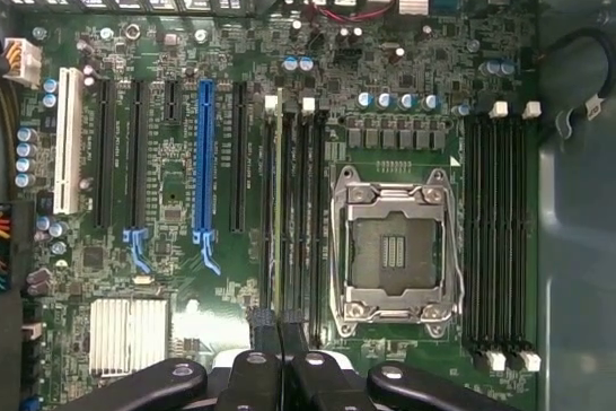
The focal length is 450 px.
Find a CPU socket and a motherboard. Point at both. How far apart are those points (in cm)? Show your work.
CPU socket: at (394, 268), depth: about 26.9 cm
Motherboard: at (223, 168), depth: about 27.3 cm
Gap across the image: about 12.0 cm
Depth gap = 27.3 - 26.9 = 0.4 cm
Total distance = sqrt(gap across the image^2 + depth gap^2) = sqrt(12.0^2 + 0.4^2) = 12.0 cm
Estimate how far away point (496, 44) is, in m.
0.279
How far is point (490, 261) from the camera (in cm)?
27.0
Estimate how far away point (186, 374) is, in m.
0.096
